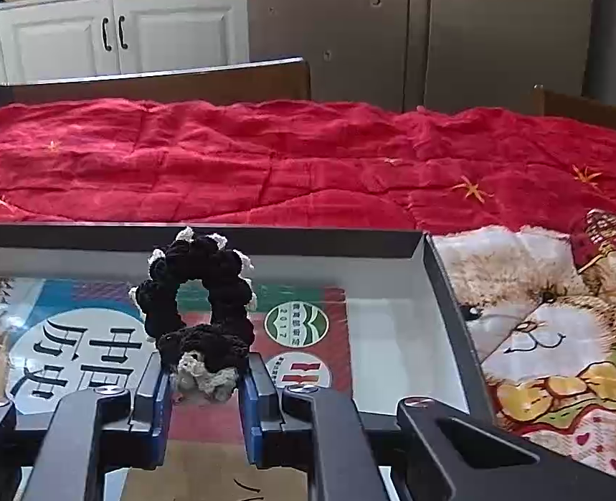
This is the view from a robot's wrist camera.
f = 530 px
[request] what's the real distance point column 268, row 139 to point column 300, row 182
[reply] 8.0 cm
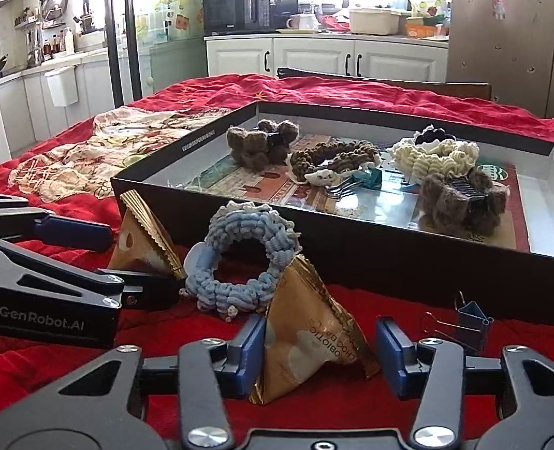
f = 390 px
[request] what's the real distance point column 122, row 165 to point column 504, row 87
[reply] 130.0 cm
